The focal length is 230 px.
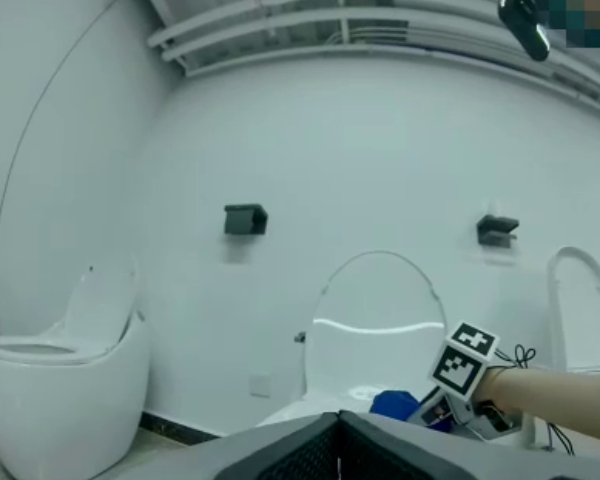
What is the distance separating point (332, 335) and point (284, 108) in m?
1.358

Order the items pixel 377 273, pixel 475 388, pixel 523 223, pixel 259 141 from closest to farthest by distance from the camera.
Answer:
pixel 475 388 < pixel 377 273 < pixel 523 223 < pixel 259 141

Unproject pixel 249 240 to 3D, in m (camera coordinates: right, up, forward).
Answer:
(-0.229, 0.004, 1.063)

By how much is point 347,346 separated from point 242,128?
1.357 meters

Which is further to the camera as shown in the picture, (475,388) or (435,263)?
(435,263)

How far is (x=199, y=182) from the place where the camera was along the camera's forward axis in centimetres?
128.7

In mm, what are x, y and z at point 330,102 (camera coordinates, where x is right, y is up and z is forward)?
(163, 824, 1346)

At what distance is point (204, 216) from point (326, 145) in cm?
70.6

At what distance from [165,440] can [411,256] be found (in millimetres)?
1371

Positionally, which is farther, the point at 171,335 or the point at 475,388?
the point at 171,335

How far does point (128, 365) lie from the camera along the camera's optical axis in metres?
0.652

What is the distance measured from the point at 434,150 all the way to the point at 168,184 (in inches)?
57.63

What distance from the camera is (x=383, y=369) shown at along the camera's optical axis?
46.6 cm

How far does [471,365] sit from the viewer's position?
8.24 inches

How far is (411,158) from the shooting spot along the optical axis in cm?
107.7

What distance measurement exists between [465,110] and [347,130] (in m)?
0.745

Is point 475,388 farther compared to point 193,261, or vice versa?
point 193,261

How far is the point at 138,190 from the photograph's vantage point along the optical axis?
1416 mm

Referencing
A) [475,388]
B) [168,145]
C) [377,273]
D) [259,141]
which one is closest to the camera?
[475,388]

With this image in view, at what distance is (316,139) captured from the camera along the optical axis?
123.0cm

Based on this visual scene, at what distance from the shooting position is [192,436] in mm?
757

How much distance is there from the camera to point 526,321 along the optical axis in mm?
658

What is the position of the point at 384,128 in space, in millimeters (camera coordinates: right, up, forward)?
(430, 608, 1185)
